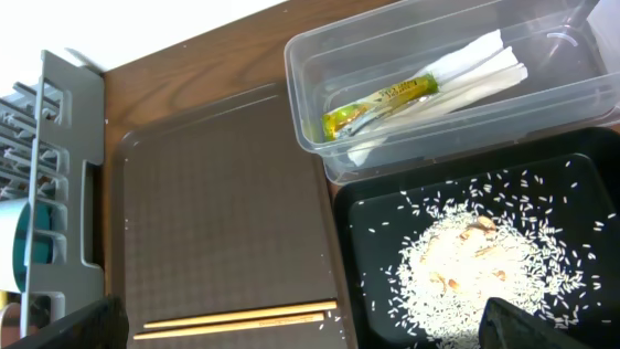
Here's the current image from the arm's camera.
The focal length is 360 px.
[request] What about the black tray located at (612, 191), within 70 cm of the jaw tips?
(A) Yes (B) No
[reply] (A) Yes
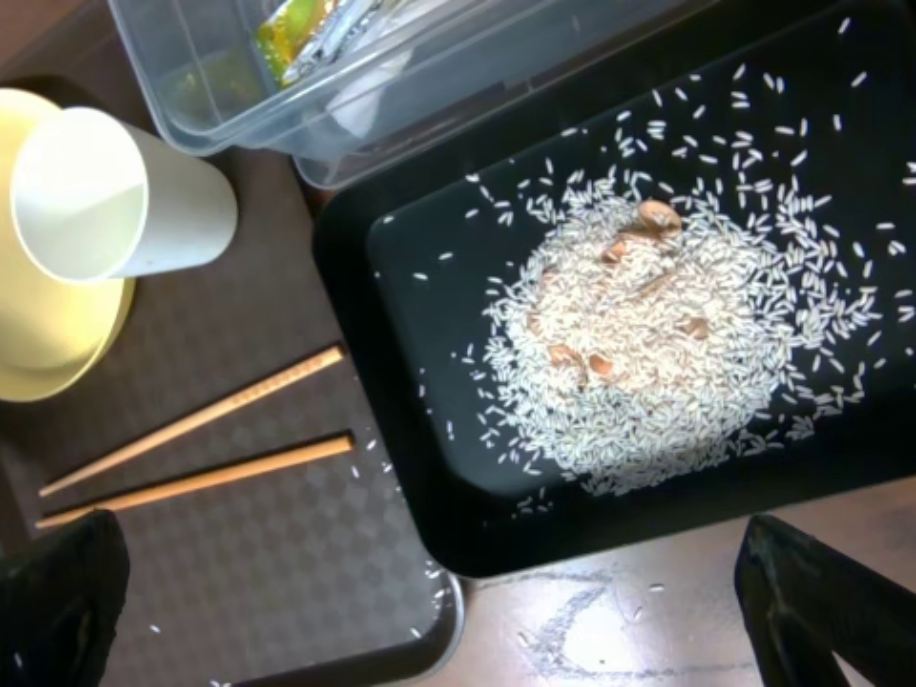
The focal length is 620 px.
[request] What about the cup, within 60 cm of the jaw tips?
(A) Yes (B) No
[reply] (A) Yes
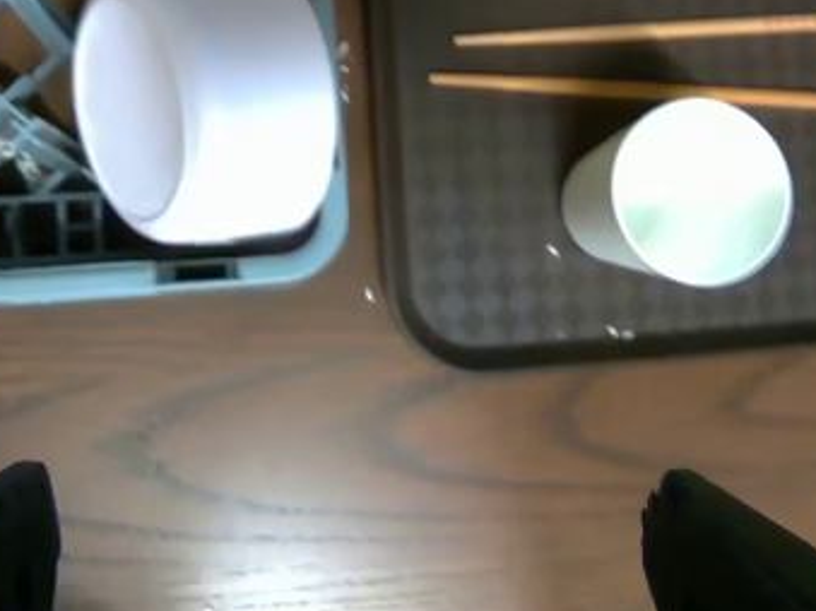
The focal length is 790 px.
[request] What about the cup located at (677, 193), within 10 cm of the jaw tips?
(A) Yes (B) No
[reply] (B) No
